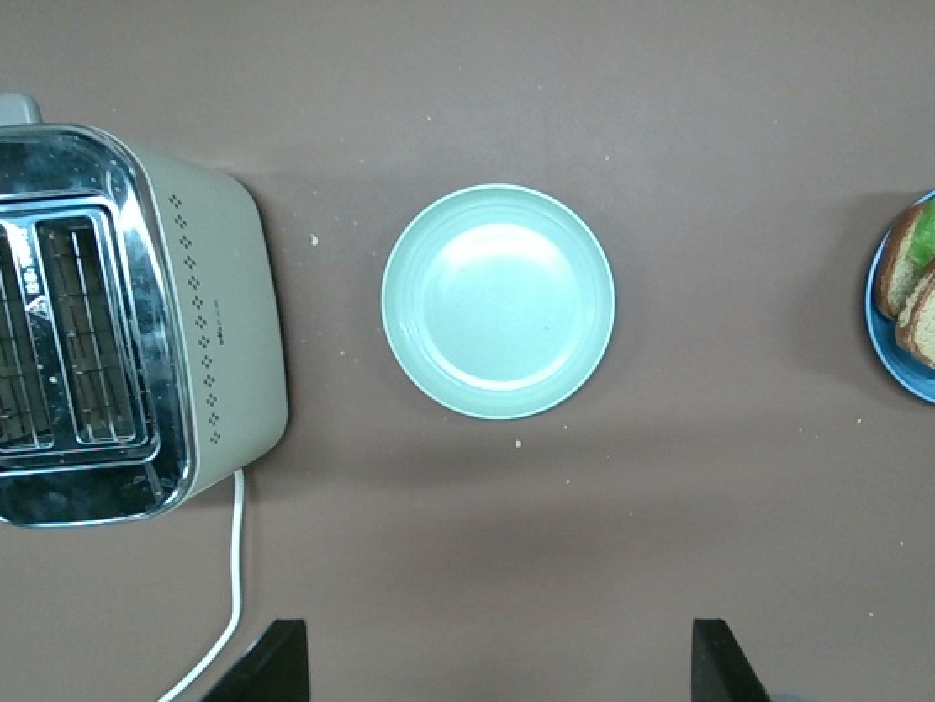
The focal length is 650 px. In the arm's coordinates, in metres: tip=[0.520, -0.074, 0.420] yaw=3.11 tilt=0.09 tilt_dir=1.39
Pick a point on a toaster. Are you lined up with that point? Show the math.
Toaster: at (143, 357)
Where the gripper would land: (538, 370)
Error right in the image ≈ -0.241 m
Error up in the image ≈ 0.040 m
Image right, in the arm's axes = (cos(yaw), sin(yaw)) = (cos(3.11), sin(3.11)) = (-1.000, 0.032)
Image up, in the arm's axes = (-sin(yaw), cos(yaw)) = (-0.032, -1.000)
Move = error right × image right + error up × image up = -0.241 × (-1.000, 0.032) + 0.040 × (-0.032, -1.000) = (0.240, -0.048) m
New position = tip + move = (0.520, -0.074) + (0.240, -0.048) = (0.760, -0.122) m
Distance to move = √(0.240² + (-0.048)²) = 0.245 m
Lined up (within 0.02 m)? 0.245 ≥ 0.02, so no
